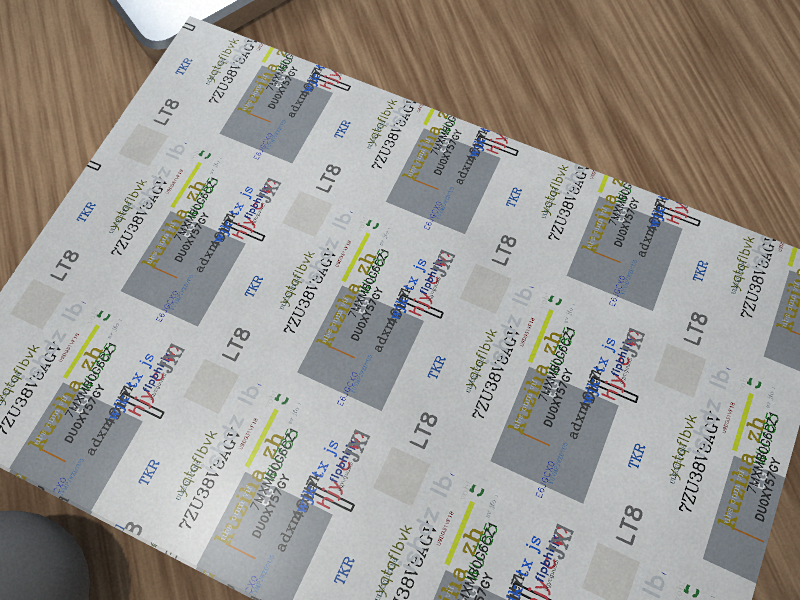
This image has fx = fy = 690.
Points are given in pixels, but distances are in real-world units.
Can you measure the spot at (797, 450) to the spot at (684, 306)?
61 mm
What's the depth of the spot at (389, 525) in this frame?
174 mm
what is distance between the spot at (742, 434) and the spot at (389, 525)
94 mm
What distance is the spot at (684, 306) from the camera at?
191 mm
In this picture, how far from the camera is the spot at (610, 155)?
241 mm
Measure the spot at (400, 251) to the spot at (610, 155), straight line.
92 mm
